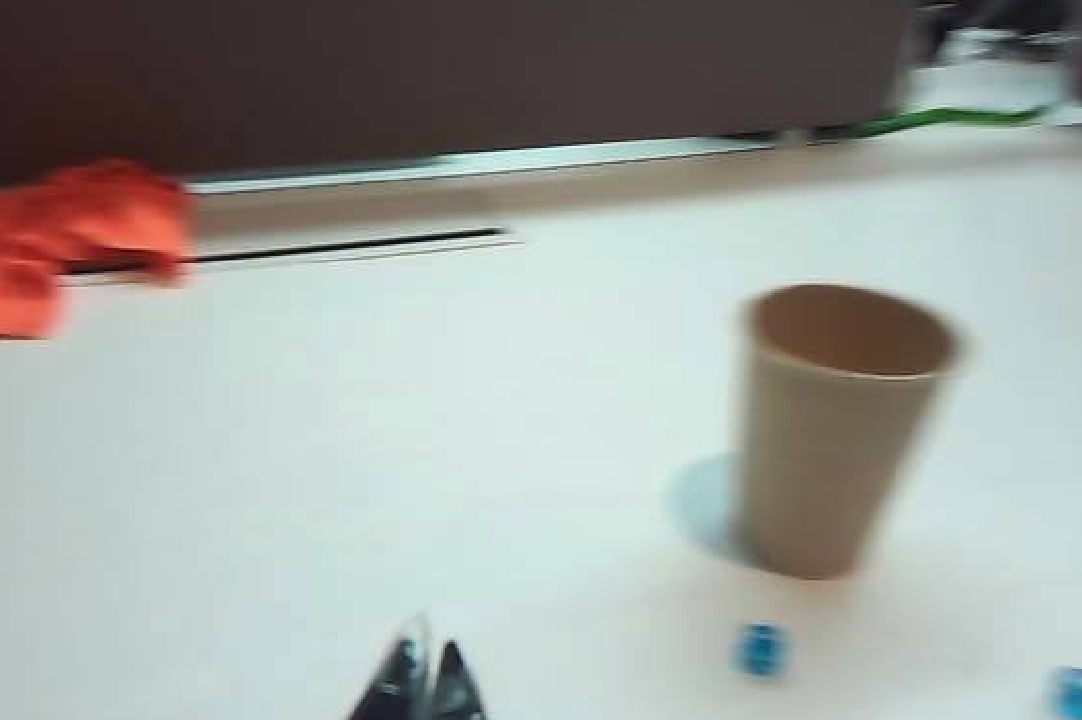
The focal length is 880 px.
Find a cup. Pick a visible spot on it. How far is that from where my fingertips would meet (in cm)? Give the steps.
Where the fingertips would meet: at (424, 677), depth ≈ 9.5 cm
Cup: at (840, 426), depth ≈ 29.2 cm
Forward = object depth − fingertip depth = 29.2 − 9.5 = 19.7 cm
Right of the fingertips ≈ 11.8 cm
Down from the fingertips ≈ -0.4 cm
Total distance = √(forward² + right² + down²) = √(19.7² + 11.8² + (-0.4)²) = 23.0 cm
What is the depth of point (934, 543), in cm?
35.1
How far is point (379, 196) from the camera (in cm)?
70.1
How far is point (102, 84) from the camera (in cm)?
62.9
